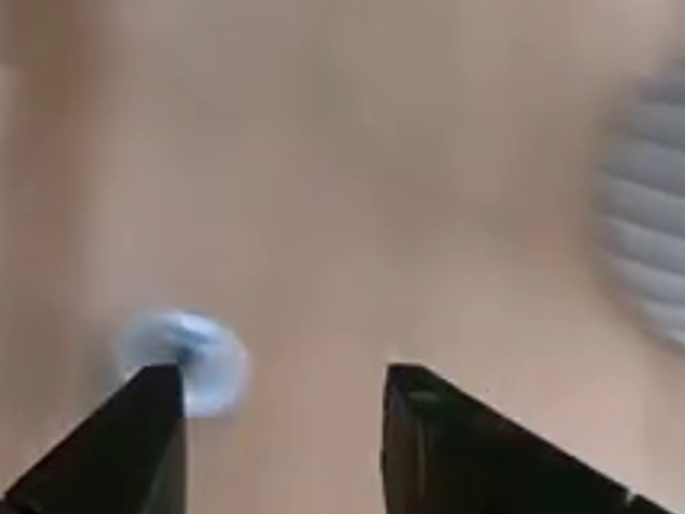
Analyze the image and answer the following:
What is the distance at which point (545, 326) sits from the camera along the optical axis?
41.8cm

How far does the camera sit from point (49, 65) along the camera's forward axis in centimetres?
37.9

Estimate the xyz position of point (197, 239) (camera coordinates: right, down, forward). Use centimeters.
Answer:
(-5.5, -0.7, 38.2)

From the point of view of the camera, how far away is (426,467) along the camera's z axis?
0.09 metres

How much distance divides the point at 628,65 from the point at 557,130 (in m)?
0.05

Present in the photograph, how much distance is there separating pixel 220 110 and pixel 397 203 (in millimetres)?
77

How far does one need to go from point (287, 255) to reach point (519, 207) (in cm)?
9.8

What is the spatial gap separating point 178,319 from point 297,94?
15.6cm

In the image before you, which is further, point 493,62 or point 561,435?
point 493,62

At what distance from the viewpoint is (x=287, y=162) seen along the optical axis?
40.1cm

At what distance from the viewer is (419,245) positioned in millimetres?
410

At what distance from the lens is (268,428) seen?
1.227 feet

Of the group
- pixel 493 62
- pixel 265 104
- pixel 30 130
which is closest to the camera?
pixel 30 130

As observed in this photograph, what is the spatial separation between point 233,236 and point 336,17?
0.10 meters

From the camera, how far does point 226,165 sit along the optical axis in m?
0.39

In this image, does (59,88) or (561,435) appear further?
(561,435)

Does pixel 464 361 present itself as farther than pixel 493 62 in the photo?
No

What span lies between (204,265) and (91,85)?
8.1cm

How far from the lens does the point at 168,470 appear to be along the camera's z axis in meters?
0.08

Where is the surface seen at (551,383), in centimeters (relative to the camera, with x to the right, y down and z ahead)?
(7.7, 4.8, 41.3)

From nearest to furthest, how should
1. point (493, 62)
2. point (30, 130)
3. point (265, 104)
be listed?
1. point (30, 130)
2. point (265, 104)
3. point (493, 62)

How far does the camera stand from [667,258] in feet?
1.28

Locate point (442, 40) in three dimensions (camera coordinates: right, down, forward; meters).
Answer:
(0.039, -0.089, 0.434)
